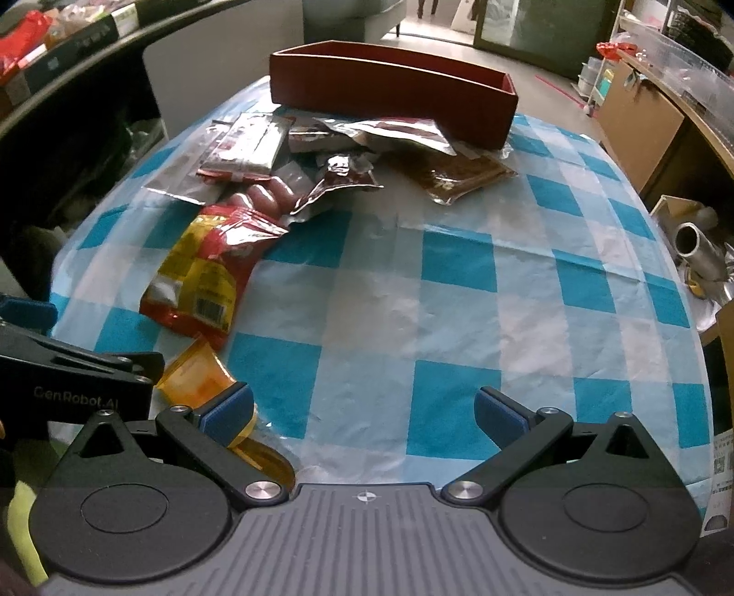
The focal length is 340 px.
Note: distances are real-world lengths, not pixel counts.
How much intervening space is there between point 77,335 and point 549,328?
0.343 meters

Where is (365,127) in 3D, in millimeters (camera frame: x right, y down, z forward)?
(-1, -148, 248)

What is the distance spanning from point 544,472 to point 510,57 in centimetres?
209.6

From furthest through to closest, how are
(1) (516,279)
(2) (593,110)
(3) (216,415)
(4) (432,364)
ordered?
(2) (593,110) > (1) (516,279) > (4) (432,364) > (3) (216,415)

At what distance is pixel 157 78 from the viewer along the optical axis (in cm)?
36.4

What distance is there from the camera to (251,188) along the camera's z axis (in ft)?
0.795

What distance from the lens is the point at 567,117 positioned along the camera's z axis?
0.998 m

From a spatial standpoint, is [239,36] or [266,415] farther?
[239,36]

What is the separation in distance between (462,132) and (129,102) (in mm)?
503

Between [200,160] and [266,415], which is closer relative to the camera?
[266,415]

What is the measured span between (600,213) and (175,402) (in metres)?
0.402

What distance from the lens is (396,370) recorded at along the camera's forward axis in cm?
19.4

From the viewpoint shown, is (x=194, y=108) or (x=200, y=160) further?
(x=194, y=108)

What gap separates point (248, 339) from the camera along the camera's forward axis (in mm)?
198

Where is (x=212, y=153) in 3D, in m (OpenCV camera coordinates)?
(-0.130, -0.132, 0.246)

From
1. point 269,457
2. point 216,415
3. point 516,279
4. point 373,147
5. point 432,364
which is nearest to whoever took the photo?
point 216,415

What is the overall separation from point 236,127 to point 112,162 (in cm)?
28.4

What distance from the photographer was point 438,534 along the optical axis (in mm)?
46

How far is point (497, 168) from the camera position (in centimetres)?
29.0

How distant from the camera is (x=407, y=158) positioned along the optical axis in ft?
0.949

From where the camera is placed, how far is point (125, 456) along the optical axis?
5.7 centimetres

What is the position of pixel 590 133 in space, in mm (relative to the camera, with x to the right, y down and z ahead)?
(832, -660, 944)

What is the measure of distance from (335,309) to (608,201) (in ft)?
1.078
